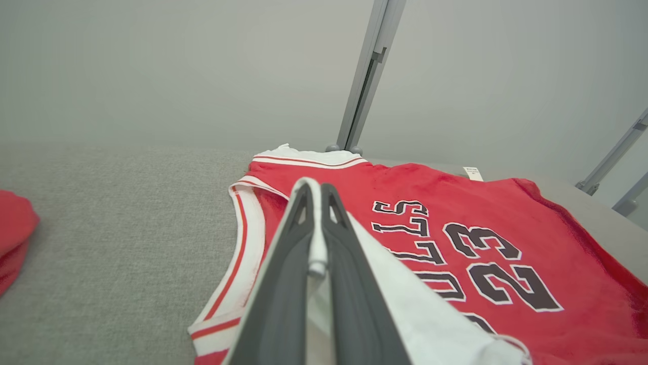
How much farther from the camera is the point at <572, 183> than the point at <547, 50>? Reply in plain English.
Behind the point at <547, 50>, at a greater camera distance, sits the point at <572, 183>, by 35.4 cm.

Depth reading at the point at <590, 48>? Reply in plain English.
The point at <590, 48> is at a depth of 65.6 cm.

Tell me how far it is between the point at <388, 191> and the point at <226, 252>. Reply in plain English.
The 3D distance between the point at <388, 191> and the point at <226, 252> comes to 19.7 cm.

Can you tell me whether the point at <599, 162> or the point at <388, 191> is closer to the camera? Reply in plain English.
Looking at the point at <599, 162> and the point at <388, 191>, the camera sits closer to the point at <388, 191>.

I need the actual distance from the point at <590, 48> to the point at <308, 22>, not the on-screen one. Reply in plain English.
The point at <308, 22> lies at a distance from the point at <590, 48> of about 80.1 cm.

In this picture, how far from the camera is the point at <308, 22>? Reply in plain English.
From where the picture was taken, the point at <308, 22> is about 50.7 cm away.

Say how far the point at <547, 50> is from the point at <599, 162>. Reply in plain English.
In the real scene, the point at <547, 50> and the point at <599, 162> are separated by 66.1 cm, point to point.

